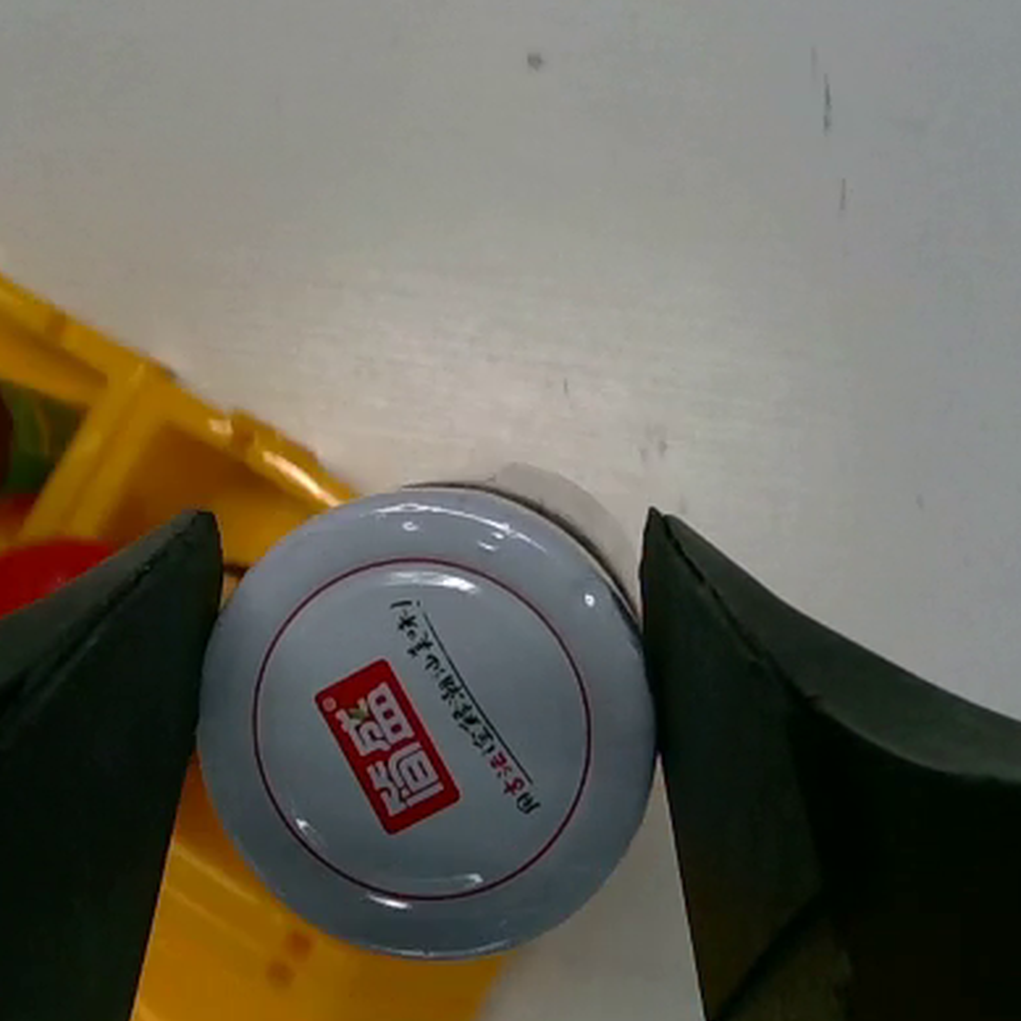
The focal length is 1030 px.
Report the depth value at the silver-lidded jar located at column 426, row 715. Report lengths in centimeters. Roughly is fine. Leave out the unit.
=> 13
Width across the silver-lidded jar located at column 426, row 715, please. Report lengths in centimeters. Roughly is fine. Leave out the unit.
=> 6
